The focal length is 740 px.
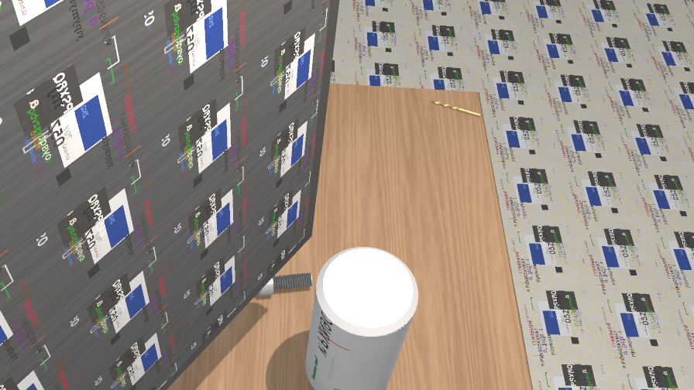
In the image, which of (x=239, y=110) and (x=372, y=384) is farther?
(x=372, y=384)

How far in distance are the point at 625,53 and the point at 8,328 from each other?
2.01m

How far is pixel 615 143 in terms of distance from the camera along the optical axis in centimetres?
181.0

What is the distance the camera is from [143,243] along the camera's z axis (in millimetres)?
316

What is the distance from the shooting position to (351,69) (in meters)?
1.87

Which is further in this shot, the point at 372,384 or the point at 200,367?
the point at 200,367

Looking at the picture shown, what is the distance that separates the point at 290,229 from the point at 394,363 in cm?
13.2

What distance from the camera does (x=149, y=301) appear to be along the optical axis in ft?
1.15

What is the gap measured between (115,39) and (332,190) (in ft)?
1.46

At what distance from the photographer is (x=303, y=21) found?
0.33 metres

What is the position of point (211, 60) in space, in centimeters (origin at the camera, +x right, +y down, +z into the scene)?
(-5.2, -5.1, 28.4)

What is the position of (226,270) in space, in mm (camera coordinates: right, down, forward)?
(-67, 42, 410)

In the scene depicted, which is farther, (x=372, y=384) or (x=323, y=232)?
(x=323, y=232)

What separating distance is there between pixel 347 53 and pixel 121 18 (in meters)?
1.71

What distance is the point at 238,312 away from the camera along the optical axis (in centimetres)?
46.4

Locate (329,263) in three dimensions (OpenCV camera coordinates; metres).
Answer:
(-0.011, 0.044, 0.481)

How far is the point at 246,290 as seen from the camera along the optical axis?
0.46 metres

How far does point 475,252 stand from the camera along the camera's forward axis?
0.65 metres

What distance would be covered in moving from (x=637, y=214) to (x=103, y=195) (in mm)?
1596

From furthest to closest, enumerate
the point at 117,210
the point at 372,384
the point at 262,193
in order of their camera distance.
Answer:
the point at 372,384 → the point at 262,193 → the point at 117,210

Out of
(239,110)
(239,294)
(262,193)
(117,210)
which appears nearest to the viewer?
(117,210)

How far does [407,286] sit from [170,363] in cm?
15.4

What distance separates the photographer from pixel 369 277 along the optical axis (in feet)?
1.56
